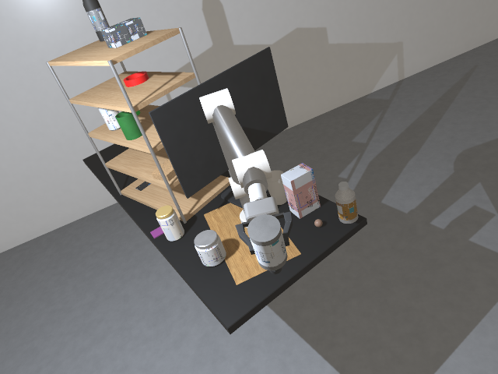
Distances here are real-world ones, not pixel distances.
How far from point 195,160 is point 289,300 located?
117.4cm

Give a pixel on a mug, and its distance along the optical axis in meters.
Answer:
[128, 125], 1.412 meters

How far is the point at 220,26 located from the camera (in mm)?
3225

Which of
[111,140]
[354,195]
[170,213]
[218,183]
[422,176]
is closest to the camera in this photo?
[354,195]

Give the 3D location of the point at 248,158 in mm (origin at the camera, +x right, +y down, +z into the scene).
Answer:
(-1, -72, 964)

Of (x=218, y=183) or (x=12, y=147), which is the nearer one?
(x=218, y=183)

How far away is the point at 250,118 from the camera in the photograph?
1455mm

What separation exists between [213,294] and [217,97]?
58.3 centimetres

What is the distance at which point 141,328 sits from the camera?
2275mm

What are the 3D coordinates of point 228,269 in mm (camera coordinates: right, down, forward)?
(-66, 266, 1220)

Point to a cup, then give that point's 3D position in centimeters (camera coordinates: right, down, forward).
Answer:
(277, 187), at (10.2, 0.1, 137.1)

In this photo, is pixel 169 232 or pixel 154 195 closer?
pixel 169 232

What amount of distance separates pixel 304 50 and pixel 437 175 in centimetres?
171.1

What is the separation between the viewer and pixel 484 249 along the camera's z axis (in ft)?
6.837

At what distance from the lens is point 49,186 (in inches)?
130.30

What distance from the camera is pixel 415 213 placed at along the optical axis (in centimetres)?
245.0

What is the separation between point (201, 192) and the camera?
161.7cm

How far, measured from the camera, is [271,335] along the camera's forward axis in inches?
78.80

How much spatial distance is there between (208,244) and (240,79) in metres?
0.602
